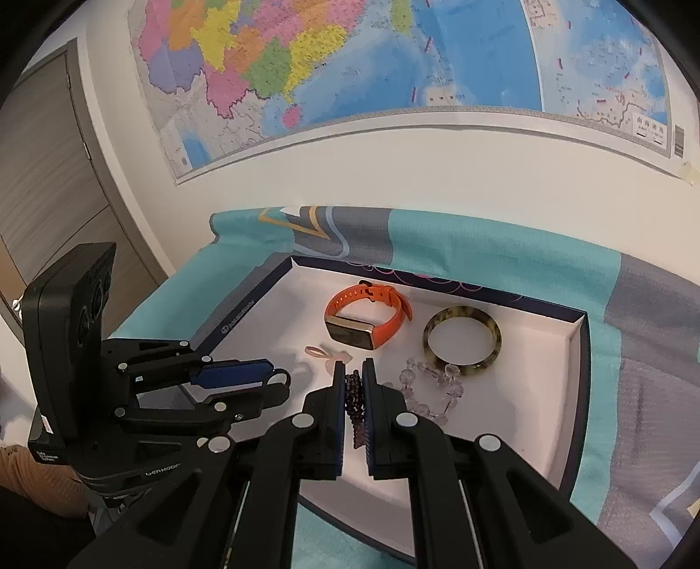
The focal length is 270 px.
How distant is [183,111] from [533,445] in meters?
0.691

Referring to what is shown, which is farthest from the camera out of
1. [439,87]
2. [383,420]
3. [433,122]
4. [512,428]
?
[433,122]

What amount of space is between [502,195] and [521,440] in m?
0.208

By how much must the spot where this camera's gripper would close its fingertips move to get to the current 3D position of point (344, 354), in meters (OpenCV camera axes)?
(-0.007, 0.005, 0.082)

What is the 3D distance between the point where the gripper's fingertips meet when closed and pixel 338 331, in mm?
85

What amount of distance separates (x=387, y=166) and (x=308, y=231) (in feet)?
0.521

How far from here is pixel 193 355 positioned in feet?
0.533

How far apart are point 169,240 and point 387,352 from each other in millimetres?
1153

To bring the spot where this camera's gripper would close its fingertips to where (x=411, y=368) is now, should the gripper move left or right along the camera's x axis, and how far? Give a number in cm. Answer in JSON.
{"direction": "right", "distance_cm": 4.3}

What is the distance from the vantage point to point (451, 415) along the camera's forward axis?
156 millimetres

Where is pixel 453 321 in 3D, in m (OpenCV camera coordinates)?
(0.083, 0.015, 0.208)

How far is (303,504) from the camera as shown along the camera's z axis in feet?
0.370

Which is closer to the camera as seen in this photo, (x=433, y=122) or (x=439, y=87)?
(x=439, y=87)

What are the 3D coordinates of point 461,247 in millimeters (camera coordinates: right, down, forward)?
(111, -55, 250)

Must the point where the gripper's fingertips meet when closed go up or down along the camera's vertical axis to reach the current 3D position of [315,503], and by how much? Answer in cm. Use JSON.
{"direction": "down", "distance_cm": 8.9}

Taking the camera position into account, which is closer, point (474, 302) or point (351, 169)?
point (474, 302)

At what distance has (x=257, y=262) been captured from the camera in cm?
37.6

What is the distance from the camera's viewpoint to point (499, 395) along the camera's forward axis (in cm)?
15.4

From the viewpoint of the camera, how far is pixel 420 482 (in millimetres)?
50

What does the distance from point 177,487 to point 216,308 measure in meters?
0.304

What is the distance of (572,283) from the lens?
19.0 centimetres

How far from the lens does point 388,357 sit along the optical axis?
20.1 cm

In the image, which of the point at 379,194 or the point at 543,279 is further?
the point at 379,194

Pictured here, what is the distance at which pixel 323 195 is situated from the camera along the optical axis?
13.37 inches

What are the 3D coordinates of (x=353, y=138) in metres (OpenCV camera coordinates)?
(0.002, -0.181, 0.256)

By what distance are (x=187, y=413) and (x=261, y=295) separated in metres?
0.173

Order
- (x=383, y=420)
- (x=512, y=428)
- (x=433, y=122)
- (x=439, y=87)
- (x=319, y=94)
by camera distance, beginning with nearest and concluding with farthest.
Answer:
(x=383, y=420) < (x=512, y=428) < (x=439, y=87) < (x=433, y=122) < (x=319, y=94)
